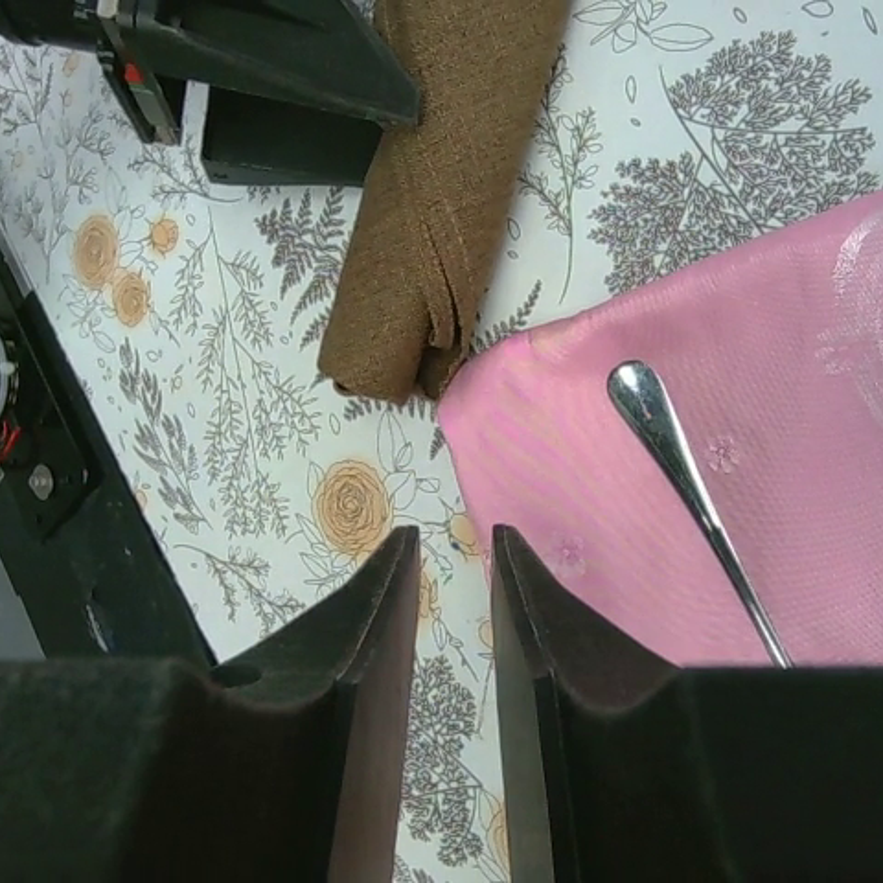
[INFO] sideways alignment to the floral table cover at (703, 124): right by 7.8cm
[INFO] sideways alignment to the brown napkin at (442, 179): left by 0.5cm
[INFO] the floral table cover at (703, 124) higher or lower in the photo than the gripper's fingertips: higher
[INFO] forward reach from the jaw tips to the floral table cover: 14.4cm
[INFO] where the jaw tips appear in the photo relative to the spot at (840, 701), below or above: above
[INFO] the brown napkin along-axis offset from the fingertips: 13.6cm
